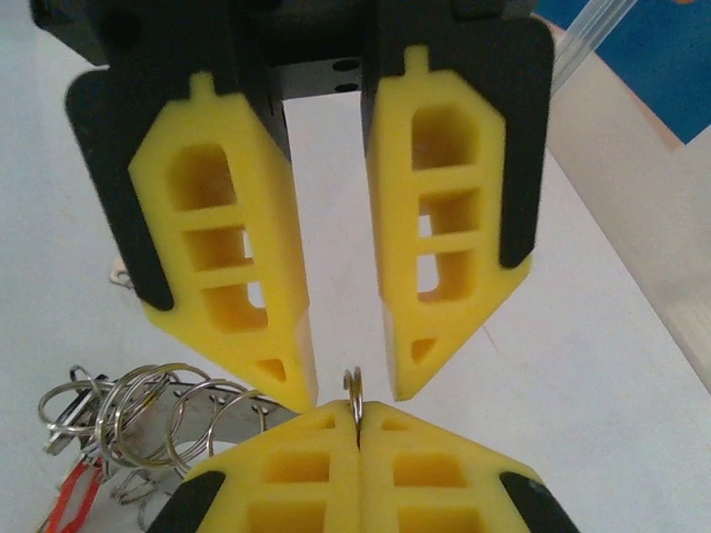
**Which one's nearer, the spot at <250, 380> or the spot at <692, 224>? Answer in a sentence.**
For the spot at <250, 380> versus the spot at <692, 224>, closer to the camera is the spot at <250, 380>.

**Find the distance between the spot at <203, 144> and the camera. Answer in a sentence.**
The spot at <203, 144> sits 6.7 centimeters from the camera.

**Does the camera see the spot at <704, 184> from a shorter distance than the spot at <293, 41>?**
no

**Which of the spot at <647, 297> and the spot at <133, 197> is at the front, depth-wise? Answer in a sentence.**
Comparing the spot at <647, 297> and the spot at <133, 197>, the smaller distance from the camera belongs to the spot at <133, 197>.

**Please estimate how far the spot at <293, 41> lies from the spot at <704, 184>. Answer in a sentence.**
The Euclidean distance from the spot at <293, 41> to the spot at <704, 184> measures 61.6 centimeters.

